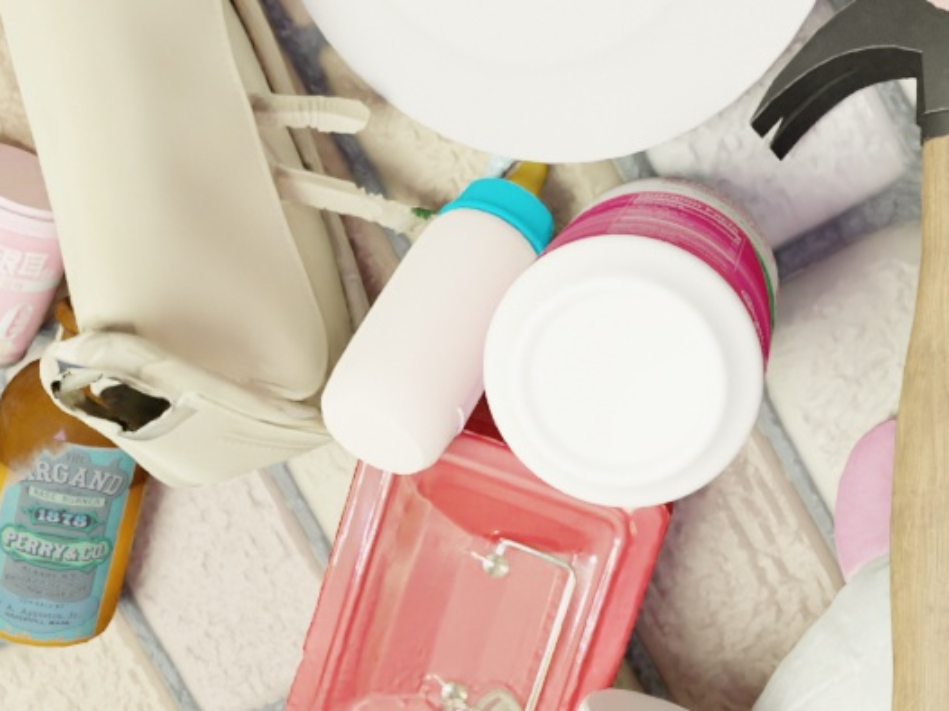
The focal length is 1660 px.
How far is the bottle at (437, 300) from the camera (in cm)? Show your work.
Opposite edges: (539, 164), (360, 462)
Physical size ~ 13.2 cm
Apparent size = sqrt((539 - 360)**2 + (462 - 164)**2) = 348 px
Distance from the camera = focal length * physical size / apparent size = 1660 * 13.2 / 348 = 63.0 cm
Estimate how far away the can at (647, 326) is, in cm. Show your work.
Opposite edges: (628, 184), (628, 510)
Physical size ~ 11.6 cm
Apparent size = 510 - 184 = 326 px
Distance from the camera = focal length * physical size / apparent size = 1660 * 11.6 / 326 = 59.1 cm
